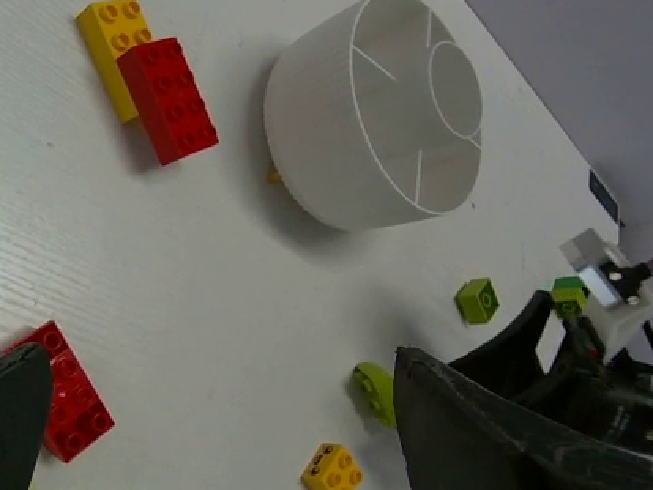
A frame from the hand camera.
Prompt: If the red lego located at x=156, y=73 slid into the small orange-yellow lego located at x=333, y=475, which way would the small orange-yellow lego located at x=333, y=475 get knocked from the camera's view, right or left? Answer in JSON.
Response: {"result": "right"}

Prompt: If detections are sorted by top-left-origin y in descending order, which comes first, the small orange-yellow lego located at x=333, y=475 or the red lego located at x=156, y=73? Answer in JSON.
Response: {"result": "the small orange-yellow lego"}

Prompt: In an unmirrored copy of the camera image, which side of the red lego located at x=156, y=73 would the small orange-yellow lego located at x=333, y=475 appear on: left or right? Answer in JSON.
Response: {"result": "right"}

Prompt: Suppose the image is rotated 180 degrees. Which of the small orange-yellow lego located at x=333, y=475 or the red lego located at x=156, y=73 would end up nearer the top edge? Answer in JSON.
Response: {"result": "the small orange-yellow lego"}

